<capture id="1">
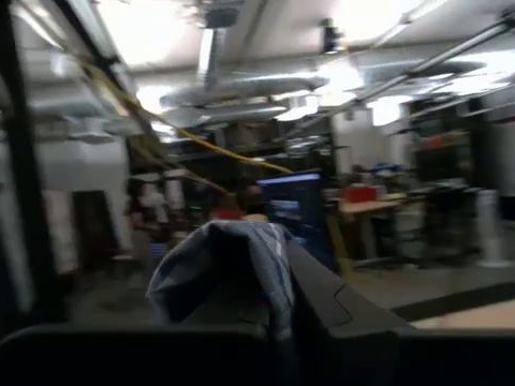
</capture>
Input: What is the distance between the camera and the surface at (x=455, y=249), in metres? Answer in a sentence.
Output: In camera coordinates, the surface at (x=455, y=249) has a depth of 4.45 m.
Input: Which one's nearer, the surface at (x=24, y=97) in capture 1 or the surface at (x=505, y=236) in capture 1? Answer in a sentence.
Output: Comparing the surface at (x=24, y=97) in capture 1 with the surface at (x=505, y=236) in capture 1, the nearer to the camera is the surface at (x=24, y=97) in capture 1.
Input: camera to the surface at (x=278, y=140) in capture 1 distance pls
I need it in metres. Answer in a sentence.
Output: Seen from the camera, the surface at (x=278, y=140) in capture 1 lies at a depth of 5.81 m.
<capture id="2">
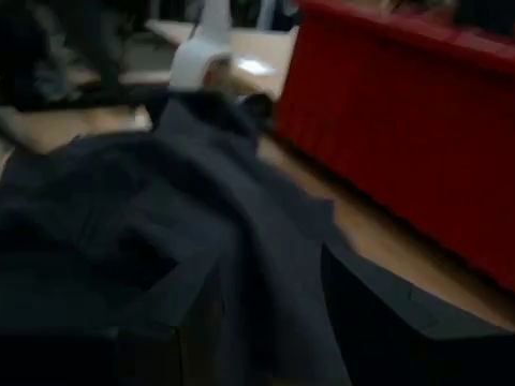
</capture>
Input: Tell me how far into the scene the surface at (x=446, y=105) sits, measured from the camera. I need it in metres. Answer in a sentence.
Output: Relative to the camera, the surface at (x=446, y=105) sits at a depth of 0.37 m.
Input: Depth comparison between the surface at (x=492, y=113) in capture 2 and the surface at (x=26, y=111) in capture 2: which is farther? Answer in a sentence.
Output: Of the surface at (x=492, y=113) in capture 2 and the surface at (x=26, y=111) in capture 2, the one farther from the camera is the surface at (x=26, y=111) in capture 2.
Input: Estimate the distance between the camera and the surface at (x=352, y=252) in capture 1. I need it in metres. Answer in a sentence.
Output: The depth of the surface at (x=352, y=252) in capture 1 is 4.90 m.
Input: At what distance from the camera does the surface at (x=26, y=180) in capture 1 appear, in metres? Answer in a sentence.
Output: From the lens, the surface at (x=26, y=180) in capture 1 is about 0.53 m away.
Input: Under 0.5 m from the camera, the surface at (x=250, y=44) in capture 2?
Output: No
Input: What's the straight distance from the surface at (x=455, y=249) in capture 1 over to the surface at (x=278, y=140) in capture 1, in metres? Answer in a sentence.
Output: distance from the surface at (x=455, y=249) in capture 1 to the surface at (x=278, y=140) in capture 1 is roughly 2.99 m
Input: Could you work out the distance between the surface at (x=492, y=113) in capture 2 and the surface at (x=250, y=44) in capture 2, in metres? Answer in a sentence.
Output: distance from the surface at (x=492, y=113) in capture 2 to the surface at (x=250, y=44) in capture 2 is roughly 0.96 m
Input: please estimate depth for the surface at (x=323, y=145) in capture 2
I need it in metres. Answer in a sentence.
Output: As far as I can tell, the surface at (x=323, y=145) in capture 2 is 0.51 m from the camera.
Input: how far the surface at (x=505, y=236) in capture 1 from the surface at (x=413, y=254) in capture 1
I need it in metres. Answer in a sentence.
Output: The distance separating the surface at (x=505, y=236) in capture 1 and the surface at (x=413, y=254) in capture 1 is roughly 1.01 m.
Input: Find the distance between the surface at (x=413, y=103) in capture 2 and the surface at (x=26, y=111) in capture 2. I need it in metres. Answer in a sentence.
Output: A straight line from the surface at (x=413, y=103) in capture 2 to the surface at (x=26, y=111) in capture 2 would be 0.55 m long.
